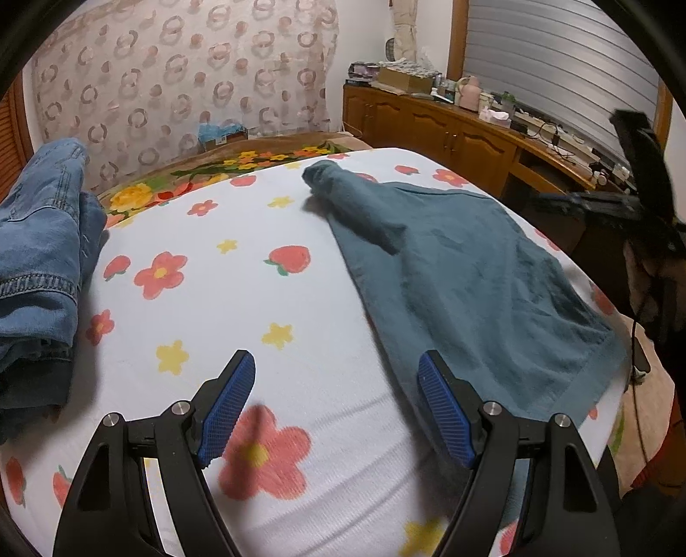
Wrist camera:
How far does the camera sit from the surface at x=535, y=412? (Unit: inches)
4.4 inches
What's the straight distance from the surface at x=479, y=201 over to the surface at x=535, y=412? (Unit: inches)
9.1 inches
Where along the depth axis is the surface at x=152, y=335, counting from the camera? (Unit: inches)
5.7 inches
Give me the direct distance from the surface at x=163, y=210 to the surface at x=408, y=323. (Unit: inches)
11.4 inches
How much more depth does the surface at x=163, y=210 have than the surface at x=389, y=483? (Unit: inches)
6.2 inches
